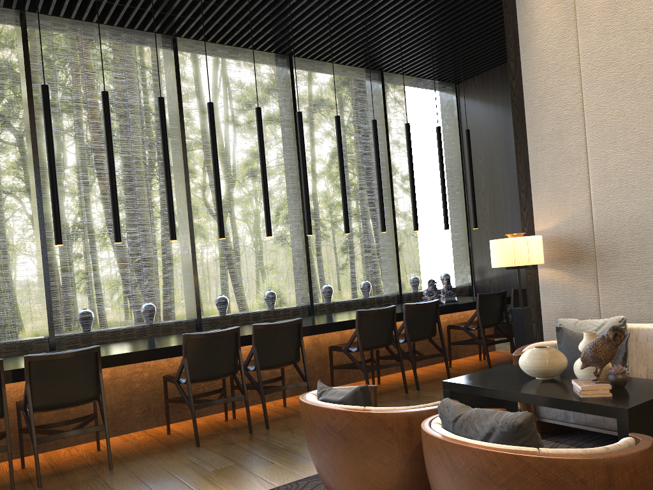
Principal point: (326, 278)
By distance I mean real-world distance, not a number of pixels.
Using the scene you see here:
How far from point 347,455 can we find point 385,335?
2909mm

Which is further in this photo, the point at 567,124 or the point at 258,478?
the point at 567,124

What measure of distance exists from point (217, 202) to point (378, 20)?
9.60ft

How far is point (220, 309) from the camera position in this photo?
651 cm

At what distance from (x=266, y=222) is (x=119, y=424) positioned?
7.35 ft

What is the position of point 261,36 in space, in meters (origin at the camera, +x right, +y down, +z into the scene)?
(-0.75, -2.77, 6.45)

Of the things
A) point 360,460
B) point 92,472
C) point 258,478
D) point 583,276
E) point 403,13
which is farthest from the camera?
point 403,13

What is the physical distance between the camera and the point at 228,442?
13.6 ft

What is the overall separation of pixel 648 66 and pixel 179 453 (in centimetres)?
406

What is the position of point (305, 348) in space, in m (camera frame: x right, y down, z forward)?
(-0.21, 0.70, 5.65)

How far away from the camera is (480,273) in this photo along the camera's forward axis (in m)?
8.70

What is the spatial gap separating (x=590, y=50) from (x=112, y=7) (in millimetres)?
4352

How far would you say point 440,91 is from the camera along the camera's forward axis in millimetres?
8676

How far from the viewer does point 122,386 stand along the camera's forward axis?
4.65 m

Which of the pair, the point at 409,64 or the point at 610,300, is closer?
the point at 610,300

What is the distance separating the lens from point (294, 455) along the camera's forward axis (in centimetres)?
371

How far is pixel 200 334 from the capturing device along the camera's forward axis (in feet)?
13.7

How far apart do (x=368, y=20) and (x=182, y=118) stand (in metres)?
2.34

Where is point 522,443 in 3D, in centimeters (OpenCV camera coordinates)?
(61, 51, 174)

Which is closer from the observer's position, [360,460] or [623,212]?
[360,460]

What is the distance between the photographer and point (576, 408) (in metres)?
2.50

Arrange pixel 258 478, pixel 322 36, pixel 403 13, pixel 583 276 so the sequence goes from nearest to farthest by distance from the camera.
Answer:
pixel 258 478, pixel 583 276, pixel 403 13, pixel 322 36

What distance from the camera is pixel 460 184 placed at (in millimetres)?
8831
